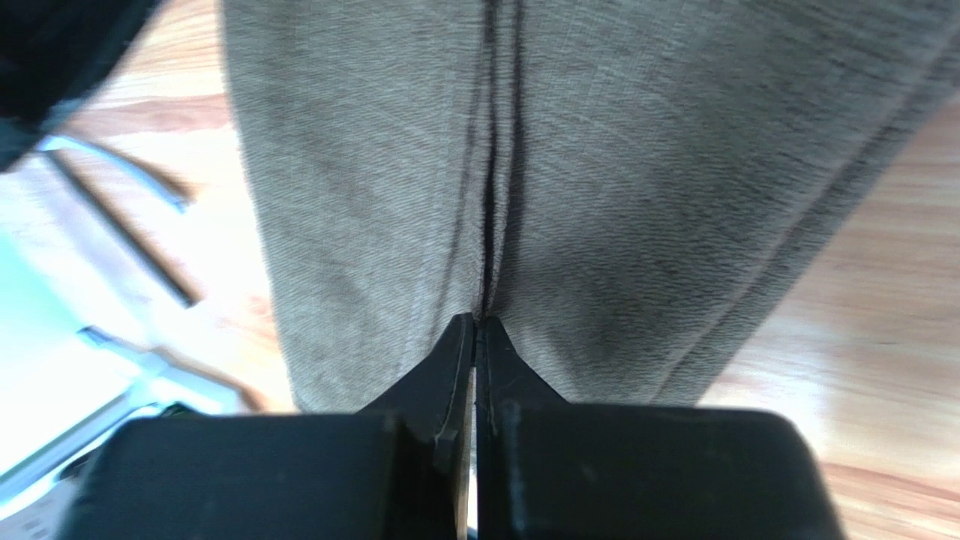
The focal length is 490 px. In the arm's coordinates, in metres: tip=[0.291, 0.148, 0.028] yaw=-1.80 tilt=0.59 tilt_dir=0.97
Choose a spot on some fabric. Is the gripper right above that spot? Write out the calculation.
Fabric: pixel (581, 169)
Going straight down, the gripper lands at: (496, 295)
Error right in the image: about 0.024 m
Error up in the image: about 0.054 m
Image right, in the arm's axes = (cos(yaw), sin(yaw)) = (cos(-1.80), sin(-1.80)) = (-0.227, -0.974)
Image up, in the arm's axes = (-sin(yaw), cos(yaw)) = (0.974, -0.227)
Move = error right * image right + error up * image up = 0.024 * (-0.227, -0.974) + 0.054 * (0.974, -0.227) = (0.047, -0.036) m
Target = tip + move = (0.291, 0.148) + (0.047, -0.036) = (0.338, 0.112) m
Distance to move = sqrt(0.047^2 + (-0.036)^2) = 0.059 m
Lined up (within 0.02 m)? 0.059 >= 0.02, so no
